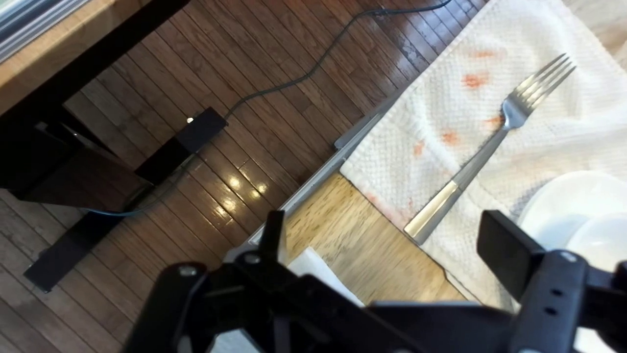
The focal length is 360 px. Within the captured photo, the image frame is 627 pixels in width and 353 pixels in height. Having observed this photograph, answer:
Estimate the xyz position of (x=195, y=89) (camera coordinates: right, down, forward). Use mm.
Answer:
(-396, -294, 1177)

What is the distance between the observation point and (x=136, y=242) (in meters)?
1.078

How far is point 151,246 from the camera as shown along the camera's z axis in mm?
1086

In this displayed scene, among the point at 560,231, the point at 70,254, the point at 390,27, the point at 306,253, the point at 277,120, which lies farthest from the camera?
the point at 390,27

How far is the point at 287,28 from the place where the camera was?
128.2 cm

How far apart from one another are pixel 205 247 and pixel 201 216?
0.326 feet

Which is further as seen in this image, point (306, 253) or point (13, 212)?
point (13, 212)

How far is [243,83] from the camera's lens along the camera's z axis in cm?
122.0

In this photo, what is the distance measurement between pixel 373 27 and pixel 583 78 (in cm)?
115.0

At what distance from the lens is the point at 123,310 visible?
3.438 feet

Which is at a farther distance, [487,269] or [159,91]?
[159,91]

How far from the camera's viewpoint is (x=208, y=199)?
1.145 meters

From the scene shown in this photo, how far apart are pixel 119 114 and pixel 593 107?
1171 mm

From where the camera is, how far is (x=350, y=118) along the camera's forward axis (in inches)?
51.55

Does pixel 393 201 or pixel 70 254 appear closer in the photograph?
pixel 393 201

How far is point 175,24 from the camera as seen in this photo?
1.183 meters

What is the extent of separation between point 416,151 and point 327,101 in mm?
1034

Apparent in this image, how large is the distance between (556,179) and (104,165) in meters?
0.620

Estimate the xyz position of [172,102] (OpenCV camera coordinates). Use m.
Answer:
(-0.461, -0.247, 1.155)

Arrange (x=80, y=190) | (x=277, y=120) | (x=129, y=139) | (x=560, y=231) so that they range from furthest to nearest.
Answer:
(x=277, y=120) > (x=129, y=139) > (x=80, y=190) > (x=560, y=231)

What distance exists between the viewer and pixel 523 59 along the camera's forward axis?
1.056ft

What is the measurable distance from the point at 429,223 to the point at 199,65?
3.598 ft

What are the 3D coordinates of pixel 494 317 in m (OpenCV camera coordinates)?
(0.045, 0.035, 0.091)
